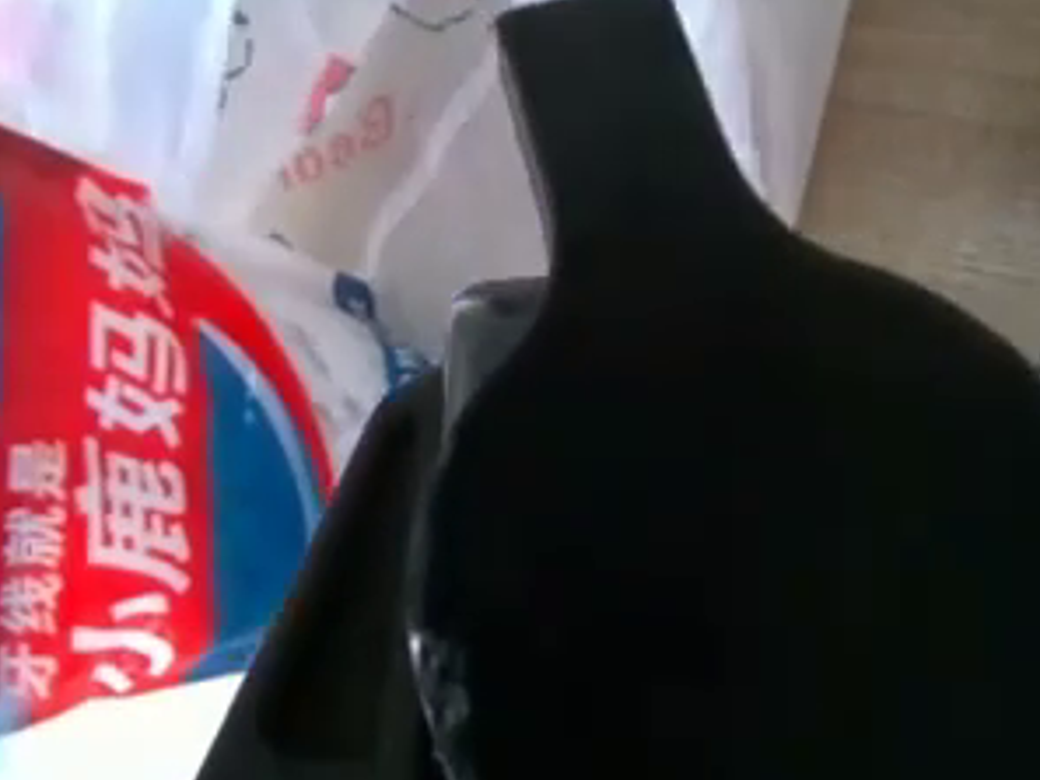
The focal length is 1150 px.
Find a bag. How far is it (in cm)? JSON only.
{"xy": [82, 386], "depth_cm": 28.1}
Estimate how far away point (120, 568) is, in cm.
28.2
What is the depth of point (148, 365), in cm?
29.4
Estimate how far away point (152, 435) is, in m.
0.296
